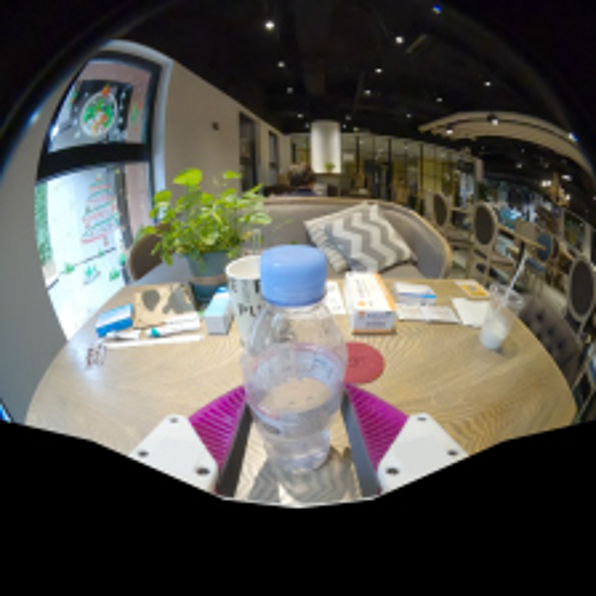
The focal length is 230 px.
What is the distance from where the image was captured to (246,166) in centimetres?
350.3

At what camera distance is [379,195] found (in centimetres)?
529.9

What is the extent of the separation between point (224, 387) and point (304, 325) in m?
0.250

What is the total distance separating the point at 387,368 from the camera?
1.051 feet

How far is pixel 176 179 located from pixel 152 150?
1.629m

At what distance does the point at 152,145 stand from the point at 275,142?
4491 mm

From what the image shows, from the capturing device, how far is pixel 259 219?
440 mm

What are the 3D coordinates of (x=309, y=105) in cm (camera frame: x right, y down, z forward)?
(21.7, -396.4, 355.0)

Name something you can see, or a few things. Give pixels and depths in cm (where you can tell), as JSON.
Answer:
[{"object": "potted green plant", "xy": [203, 224], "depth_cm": 41.9}, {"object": "cushioned bench", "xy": [288, 224], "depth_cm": 141.3}, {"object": "round wooden table", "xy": [121, 395], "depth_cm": 25.0}, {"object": "small red coaster", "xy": [365, 363], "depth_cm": 33.1}, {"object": "clear plastic water bottle", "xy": [294, 368]}, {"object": "white cup", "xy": [246, 278]}]

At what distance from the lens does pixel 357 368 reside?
0.323 m

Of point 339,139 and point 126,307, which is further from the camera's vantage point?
point 339,139

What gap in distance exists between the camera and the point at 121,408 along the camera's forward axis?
0.749ft

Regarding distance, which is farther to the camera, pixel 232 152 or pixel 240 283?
pixel 232 152

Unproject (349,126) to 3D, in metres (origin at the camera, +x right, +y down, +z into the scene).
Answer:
(1.221, -4.127, 4.397)

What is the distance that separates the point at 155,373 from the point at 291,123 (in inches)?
244.49

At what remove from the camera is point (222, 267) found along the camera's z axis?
0.475 metres

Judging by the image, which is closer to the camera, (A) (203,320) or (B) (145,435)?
(B) (145,435)

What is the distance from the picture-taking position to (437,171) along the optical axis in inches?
187.71
